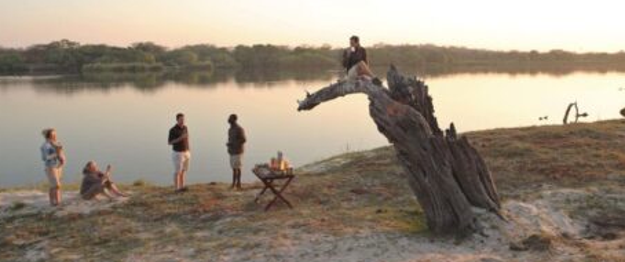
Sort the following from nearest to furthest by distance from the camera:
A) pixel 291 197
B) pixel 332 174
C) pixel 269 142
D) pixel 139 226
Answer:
pixel 139 226 → pixel 291 197 → pixel 332 174 → pixel 269 142

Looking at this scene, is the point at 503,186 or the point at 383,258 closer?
the point at 383,258

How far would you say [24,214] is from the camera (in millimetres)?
12624

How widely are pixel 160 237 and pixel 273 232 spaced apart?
2289 mm

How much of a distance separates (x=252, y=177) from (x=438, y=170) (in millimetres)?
14068

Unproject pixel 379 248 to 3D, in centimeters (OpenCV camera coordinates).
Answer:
(119, 208, 932)

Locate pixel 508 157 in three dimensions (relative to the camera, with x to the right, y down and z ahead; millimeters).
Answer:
(6507, 884, 17266)

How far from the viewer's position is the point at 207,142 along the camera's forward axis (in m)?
33.4

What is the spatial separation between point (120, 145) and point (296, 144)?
11.0m

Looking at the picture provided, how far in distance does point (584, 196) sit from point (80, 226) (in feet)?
38.6

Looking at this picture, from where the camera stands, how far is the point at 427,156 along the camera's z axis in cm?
1013

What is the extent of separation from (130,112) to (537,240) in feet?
148

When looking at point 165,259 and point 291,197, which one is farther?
point 291,197

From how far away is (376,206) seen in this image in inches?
510

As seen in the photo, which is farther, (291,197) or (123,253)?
(291,197)

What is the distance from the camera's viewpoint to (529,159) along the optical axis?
54.9ft

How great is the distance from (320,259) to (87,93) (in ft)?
220

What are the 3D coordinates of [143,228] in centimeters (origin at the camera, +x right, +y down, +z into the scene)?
(-361, 207, 1132)

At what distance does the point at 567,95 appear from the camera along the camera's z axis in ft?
226

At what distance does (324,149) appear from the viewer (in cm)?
3176

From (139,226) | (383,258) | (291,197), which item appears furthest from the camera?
(291,197)

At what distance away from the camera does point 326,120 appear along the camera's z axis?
4390 centimetres

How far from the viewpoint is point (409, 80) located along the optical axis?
35.4ft
